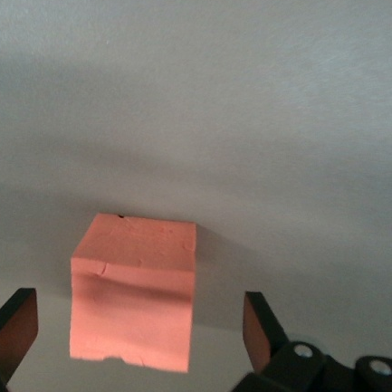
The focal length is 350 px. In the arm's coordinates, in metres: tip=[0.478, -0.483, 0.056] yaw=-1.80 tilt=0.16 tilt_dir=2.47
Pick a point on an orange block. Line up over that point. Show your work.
Orange block: at (134, 291)
Going straight down, the gripper lands at: (142, 305)
Offset right in the picture ≈ -0.004 m
Offset up in the picture ≈ 0.007 m
Picture right, in the arm's axes = (cos(yaw), sin(yaw)) = (cos(-1.80), sin(-1.80)) = (-0.227, -0.974)
Picture up, in the arm's axes = (-sin(yaw), cos(yaw)) = (0.974, -0.227)
Move = offset right × picture right + offset up × picture up = -0.004 × (-0.227, -0.974) + 0.007 × (0.974, -0.227) = (0.008, 0.002) m
Target = tip + move = (0.478, -0.483) + (0.008, 0.002) = (0.486, -0.481) m
Distance to move = √(0.008² + 0.002²) = 0.008 m
Lined up already (within 0.02 m)? 0.008 < 0.02, so yes
